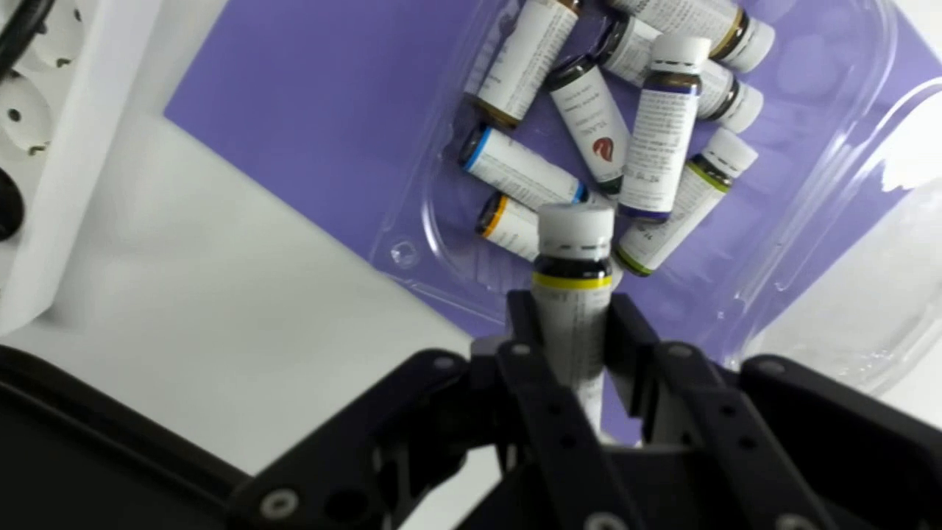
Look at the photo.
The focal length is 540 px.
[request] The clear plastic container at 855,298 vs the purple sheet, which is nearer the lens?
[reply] The purple sheet
